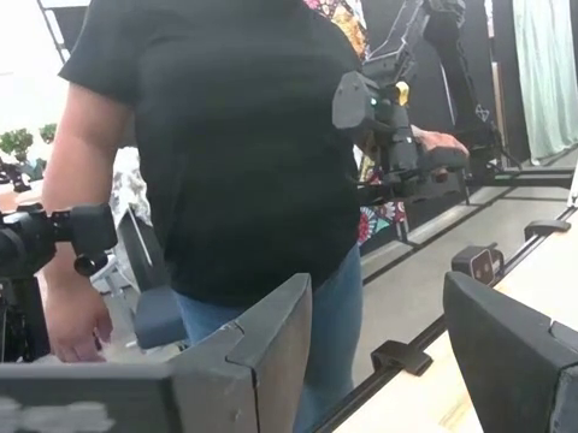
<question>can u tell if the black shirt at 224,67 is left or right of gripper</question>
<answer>Left.</answer>
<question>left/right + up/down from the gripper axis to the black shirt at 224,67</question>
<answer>Left: 15.0 centimetres, up: 6.1 centimetres.</answer>
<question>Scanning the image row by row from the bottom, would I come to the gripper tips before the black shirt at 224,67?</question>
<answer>Yes.</answer>
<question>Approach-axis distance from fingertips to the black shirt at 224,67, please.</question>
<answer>39.3 centimetres.</answer>
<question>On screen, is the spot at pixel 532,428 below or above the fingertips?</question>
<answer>Below.</answer>
